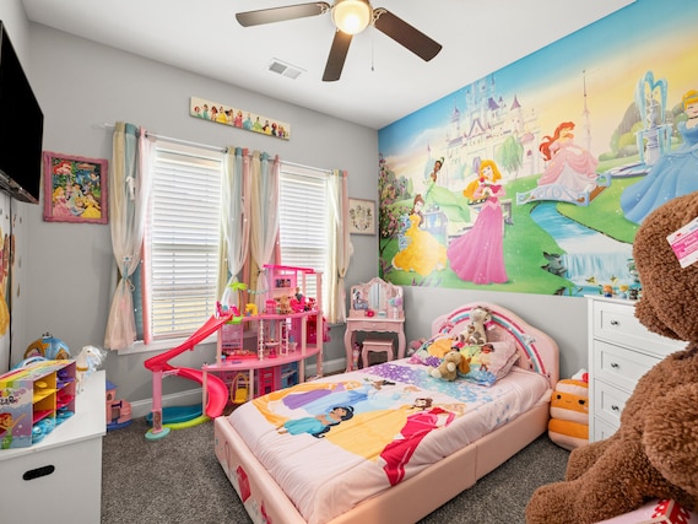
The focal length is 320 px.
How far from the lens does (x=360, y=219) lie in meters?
4.40

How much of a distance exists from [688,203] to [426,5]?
2.40 meters

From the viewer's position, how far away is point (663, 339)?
1761mm

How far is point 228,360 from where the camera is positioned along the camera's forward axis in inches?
117

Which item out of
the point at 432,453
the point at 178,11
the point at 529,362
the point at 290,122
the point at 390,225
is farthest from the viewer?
the point at 390,225

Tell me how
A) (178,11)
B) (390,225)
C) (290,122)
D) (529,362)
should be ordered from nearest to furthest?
(178,11), (529,362), (290,122), (390,225)

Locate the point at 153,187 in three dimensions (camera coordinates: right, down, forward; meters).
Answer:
(-1.80, -0.69, 2.97)

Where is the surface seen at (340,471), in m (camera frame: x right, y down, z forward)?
(-0.04, 0.94, 1.45)

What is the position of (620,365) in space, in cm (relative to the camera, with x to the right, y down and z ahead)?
(164, 62, 196)

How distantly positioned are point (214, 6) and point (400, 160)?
8.46 feet

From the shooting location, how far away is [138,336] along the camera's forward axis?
2870 millimetres

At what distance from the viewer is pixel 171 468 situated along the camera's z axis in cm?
214

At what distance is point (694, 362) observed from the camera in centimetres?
67

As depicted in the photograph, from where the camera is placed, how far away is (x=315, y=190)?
400 centimetres

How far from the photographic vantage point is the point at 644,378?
2.59ft

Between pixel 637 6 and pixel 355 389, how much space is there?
3429mm

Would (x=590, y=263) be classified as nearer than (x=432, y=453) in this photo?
No

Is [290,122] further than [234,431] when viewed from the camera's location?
Yes

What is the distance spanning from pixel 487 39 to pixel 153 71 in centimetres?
297

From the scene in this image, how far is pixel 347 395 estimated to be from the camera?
227 centimetres

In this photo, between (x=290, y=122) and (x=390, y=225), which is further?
(x=390, y=225)

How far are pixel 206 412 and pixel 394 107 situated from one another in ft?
12.3

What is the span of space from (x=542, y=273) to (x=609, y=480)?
248 centimetres
